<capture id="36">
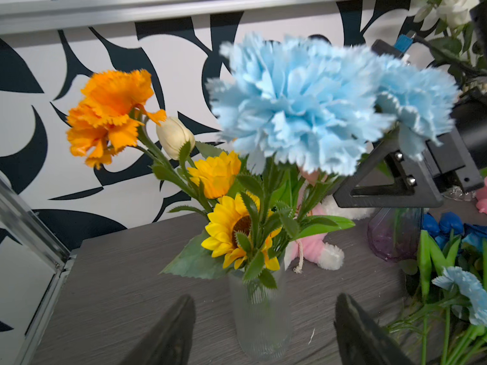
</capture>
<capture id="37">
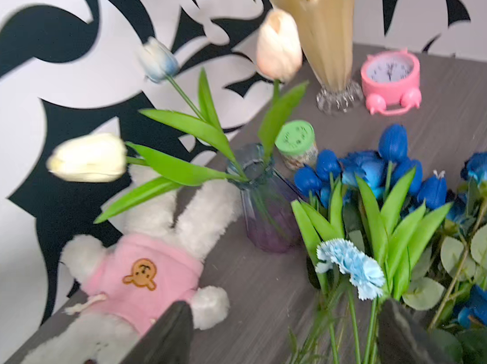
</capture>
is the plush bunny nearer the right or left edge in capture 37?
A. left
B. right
A.
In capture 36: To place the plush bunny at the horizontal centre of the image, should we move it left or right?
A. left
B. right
A.
